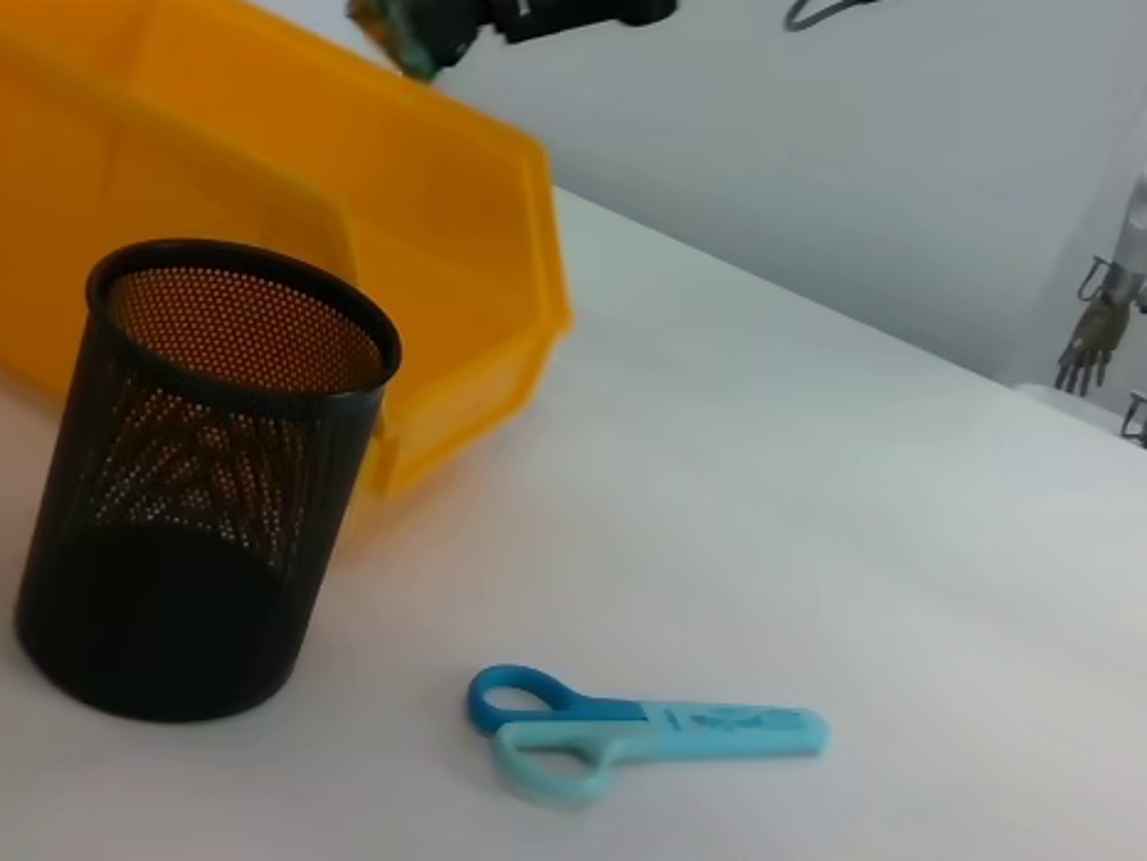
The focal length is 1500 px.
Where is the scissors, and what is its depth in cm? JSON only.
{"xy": [600, 731], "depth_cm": 43.6}
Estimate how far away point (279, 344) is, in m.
0.432
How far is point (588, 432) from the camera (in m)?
0.622
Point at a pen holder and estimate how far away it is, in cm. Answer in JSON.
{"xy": [277, 341], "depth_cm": 43.2}
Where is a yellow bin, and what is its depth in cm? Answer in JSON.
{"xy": [97, 109], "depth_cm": 46.4}
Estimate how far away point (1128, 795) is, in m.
0.512
